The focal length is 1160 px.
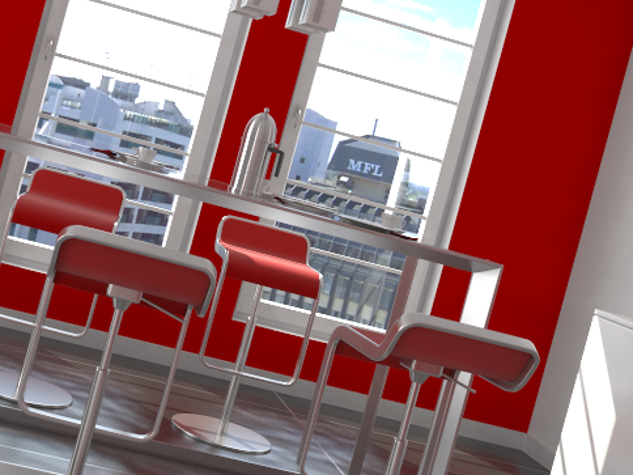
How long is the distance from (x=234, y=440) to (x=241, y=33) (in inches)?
85.1

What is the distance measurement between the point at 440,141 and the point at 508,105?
39cm

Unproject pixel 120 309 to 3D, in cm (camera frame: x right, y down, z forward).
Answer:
(-50, 19, 298)

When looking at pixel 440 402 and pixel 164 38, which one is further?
pixel 164 38

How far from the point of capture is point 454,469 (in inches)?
212

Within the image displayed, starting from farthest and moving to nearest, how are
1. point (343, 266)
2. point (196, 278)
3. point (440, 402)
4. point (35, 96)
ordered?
point (343, 266) > point (35, 96) > point (440, 402) > point (196, 278)

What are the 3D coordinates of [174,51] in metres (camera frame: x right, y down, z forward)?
(-0.71, -0.93, 5.74)

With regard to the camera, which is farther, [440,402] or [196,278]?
[440,402]

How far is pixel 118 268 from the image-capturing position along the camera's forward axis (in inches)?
110

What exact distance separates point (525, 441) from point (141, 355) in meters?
2.07

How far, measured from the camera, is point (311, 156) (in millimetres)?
5985

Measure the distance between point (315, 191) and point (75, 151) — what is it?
274 cm

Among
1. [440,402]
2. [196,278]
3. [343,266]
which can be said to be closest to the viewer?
[196,278]

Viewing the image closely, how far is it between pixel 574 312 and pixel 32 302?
2755 millimetres

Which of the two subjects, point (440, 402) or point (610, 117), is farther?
point (610, 117)

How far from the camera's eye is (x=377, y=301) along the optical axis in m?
6.17

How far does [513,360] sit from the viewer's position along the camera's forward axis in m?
3.08

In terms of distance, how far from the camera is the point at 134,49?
18.7 feet

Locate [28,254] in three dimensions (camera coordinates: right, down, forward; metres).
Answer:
(-1.43, 0.09, 5.67)

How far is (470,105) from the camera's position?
20.2 ft

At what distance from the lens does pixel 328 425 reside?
18.1 ft

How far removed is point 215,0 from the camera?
5.76 metres

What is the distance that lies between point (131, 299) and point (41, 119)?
2.90 meters
